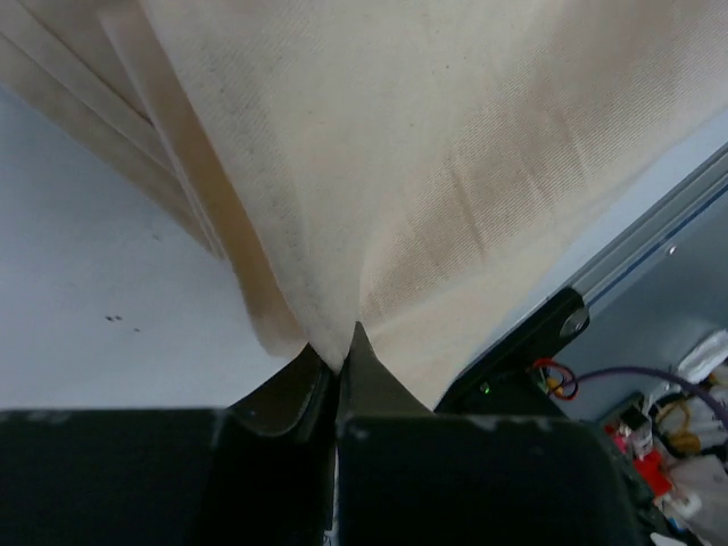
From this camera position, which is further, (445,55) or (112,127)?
(445,55)

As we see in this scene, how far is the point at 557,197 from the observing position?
19.5 cm

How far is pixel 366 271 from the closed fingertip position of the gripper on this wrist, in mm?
35

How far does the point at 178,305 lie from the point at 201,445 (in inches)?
6.03

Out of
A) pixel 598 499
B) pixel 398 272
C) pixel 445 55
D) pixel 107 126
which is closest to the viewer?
pixel 598 499

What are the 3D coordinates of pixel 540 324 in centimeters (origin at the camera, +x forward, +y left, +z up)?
(33.5, -13.5, -3.5)

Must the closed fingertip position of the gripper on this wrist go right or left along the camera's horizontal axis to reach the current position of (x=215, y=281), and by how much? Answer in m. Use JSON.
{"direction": "left", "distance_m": 0.052}

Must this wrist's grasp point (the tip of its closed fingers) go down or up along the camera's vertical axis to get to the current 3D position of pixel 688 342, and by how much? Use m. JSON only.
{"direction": "down", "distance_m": 0.071}

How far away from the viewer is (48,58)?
0.353 feet

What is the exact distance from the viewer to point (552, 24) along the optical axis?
163 millimetres

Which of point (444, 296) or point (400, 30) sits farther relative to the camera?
point (444, 296)

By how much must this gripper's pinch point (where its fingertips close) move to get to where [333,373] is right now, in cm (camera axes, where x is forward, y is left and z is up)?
(-5.2, 0.1, -0.4)

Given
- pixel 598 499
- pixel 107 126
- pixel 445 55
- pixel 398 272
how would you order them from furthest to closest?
pixel 398 272 → pixel 445 55 → pixel 107 126 → pixel 598 499

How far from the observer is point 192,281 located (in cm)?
16.9

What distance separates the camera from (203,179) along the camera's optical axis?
0.137 meters

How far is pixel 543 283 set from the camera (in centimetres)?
30.0

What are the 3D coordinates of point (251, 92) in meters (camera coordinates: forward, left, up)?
(0.124, 0.030, 0.052)

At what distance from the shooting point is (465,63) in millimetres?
156

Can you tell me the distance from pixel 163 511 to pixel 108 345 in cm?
16.5

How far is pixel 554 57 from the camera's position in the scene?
171 mm

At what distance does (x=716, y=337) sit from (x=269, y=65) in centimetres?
73.8

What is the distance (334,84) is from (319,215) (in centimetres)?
4.2

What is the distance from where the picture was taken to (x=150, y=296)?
0.539ft

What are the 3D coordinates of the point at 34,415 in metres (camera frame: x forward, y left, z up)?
(0.033, 0.025, -0.010)

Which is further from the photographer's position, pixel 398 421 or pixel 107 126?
pixel 107 126

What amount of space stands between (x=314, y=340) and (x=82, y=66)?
9.1 cm

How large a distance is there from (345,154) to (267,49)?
42 mm
